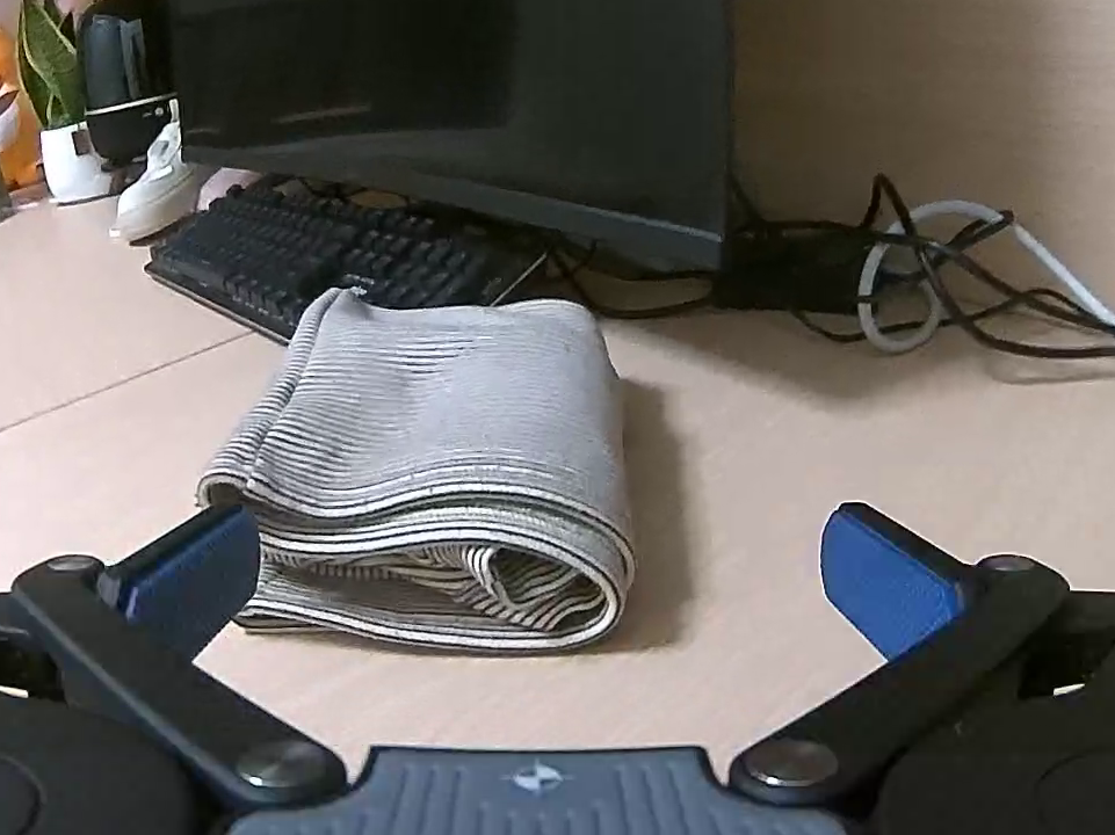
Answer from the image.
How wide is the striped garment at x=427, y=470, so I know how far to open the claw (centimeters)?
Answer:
~14.8 cm
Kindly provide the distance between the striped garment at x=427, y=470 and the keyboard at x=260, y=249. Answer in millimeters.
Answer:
~421 mm
